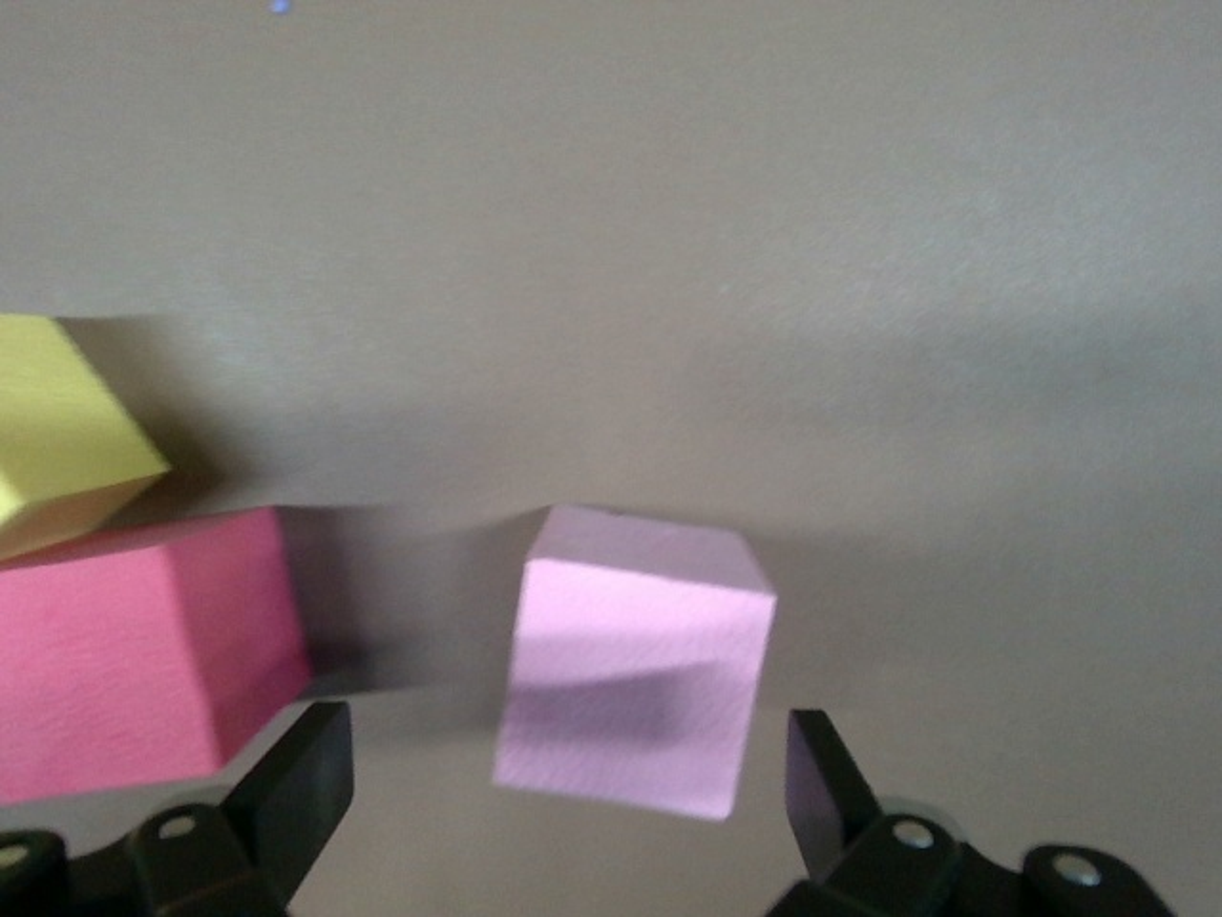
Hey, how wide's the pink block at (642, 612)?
around 57 mm
